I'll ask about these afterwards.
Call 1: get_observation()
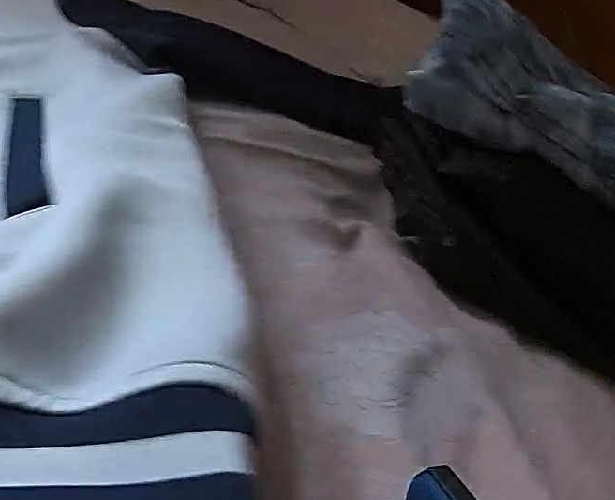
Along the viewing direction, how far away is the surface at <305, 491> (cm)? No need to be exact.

15 cm.

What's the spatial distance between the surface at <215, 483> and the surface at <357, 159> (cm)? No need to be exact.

34 cm.

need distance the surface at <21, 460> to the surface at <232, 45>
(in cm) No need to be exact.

45 cm.

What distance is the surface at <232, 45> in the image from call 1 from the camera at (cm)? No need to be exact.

48 cm.

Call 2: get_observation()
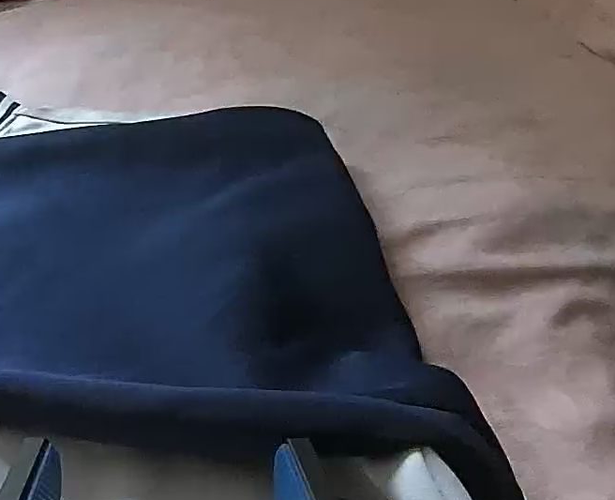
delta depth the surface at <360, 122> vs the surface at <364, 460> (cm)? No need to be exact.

21 cm.

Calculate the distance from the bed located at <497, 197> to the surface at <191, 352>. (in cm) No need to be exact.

17 cm.

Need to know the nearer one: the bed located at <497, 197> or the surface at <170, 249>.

The surface at <170, 249>.

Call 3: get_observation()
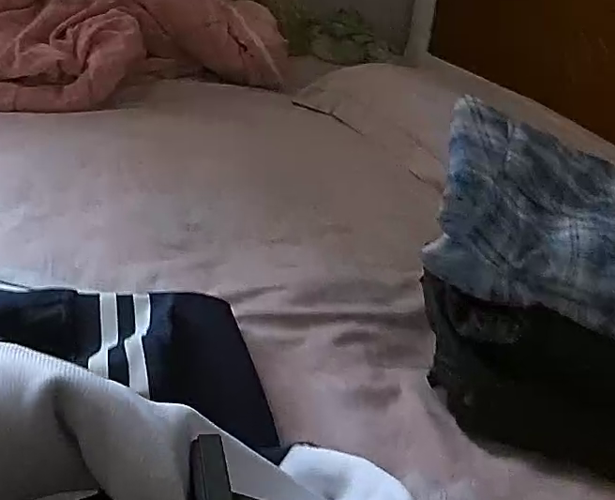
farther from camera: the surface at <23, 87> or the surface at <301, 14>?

The surface at <301, 14>.

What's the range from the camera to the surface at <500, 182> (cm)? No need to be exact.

32 cm.

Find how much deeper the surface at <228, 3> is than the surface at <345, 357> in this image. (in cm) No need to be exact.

65 cm.

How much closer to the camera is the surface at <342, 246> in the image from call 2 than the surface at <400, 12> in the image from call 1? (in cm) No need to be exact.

49 cm.

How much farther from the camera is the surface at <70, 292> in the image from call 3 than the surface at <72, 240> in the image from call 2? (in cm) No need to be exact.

7 cm.

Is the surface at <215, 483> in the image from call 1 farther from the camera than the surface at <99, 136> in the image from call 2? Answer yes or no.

No.

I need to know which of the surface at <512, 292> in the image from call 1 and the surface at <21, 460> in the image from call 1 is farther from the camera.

The surface at <512, 292> in the image from call 1.

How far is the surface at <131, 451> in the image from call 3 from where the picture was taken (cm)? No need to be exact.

9 cm.

